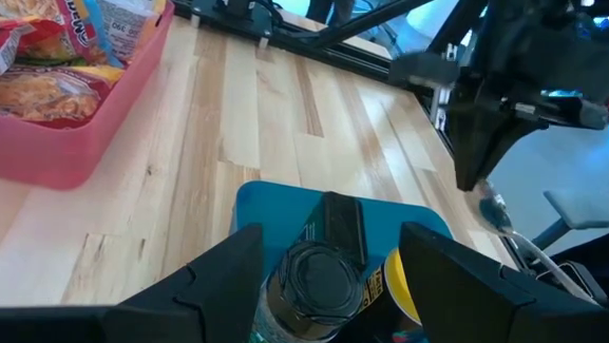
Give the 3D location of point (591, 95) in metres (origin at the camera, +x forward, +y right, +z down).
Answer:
(0.230, 0.195, -0.052)

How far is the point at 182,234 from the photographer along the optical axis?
269 mm

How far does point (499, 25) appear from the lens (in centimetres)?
26.1

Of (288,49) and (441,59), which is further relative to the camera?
(288,49)

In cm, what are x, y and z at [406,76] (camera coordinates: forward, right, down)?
(25.6, 7.6, -7.1)

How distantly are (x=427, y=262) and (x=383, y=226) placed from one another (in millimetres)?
207

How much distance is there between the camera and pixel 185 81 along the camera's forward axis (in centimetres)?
41.0

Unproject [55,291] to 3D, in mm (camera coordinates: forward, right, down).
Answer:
(209, -154, 74)

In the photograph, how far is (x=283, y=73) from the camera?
519 mm

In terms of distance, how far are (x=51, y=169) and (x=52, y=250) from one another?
0.185ft

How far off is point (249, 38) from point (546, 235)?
2.666 feet

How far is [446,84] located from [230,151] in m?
0.214

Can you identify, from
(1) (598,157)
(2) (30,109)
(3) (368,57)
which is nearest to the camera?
(2) (30,109)

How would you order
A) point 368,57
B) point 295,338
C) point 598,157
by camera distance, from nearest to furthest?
1. point 295,338
2. point 368,57
3. point 598,157

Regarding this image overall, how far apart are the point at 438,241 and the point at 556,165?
11.112 feet

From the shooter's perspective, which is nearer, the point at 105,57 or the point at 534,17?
the point at 534,17

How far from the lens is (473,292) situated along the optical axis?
6.9cm

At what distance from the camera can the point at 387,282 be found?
0.613ft

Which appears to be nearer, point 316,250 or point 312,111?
point 316,250

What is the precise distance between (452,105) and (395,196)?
0.149 m

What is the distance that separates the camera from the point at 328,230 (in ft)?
0.710

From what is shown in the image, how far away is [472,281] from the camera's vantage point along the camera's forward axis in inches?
2.72

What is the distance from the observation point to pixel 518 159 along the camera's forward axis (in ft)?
8.437
